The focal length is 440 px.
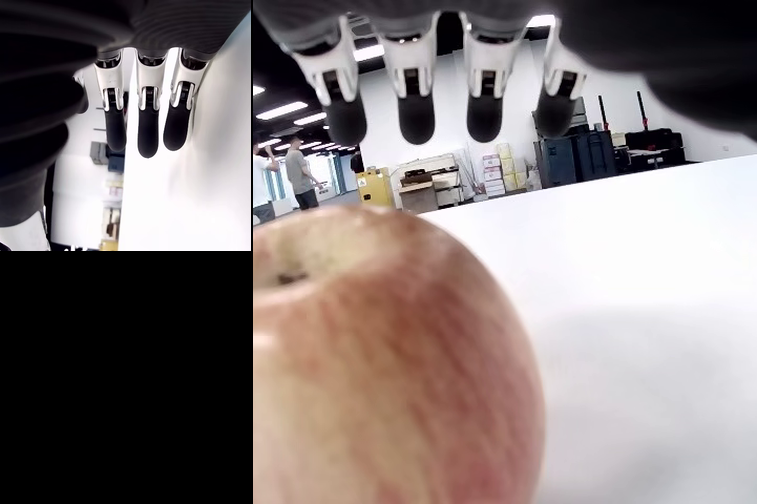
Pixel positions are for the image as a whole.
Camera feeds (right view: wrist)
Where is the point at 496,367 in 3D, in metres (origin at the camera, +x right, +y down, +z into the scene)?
(-0.001, 0.013, 0.047)

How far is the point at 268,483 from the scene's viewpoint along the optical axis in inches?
1.15

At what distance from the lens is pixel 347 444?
3.3 centimetres

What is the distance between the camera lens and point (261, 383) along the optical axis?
33mm

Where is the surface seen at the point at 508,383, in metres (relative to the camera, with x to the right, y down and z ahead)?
(0.001, 0.015, 0.048)

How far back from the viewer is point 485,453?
0.136ft

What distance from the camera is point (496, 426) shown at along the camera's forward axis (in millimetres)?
44

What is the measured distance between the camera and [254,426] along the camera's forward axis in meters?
0.03

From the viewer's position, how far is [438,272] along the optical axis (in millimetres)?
50

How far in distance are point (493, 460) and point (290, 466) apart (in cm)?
2.1

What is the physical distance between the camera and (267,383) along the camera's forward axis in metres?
0.03

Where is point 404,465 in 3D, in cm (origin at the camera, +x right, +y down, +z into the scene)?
(-0.9, 1.9, 3.5)

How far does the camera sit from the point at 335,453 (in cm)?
3.2
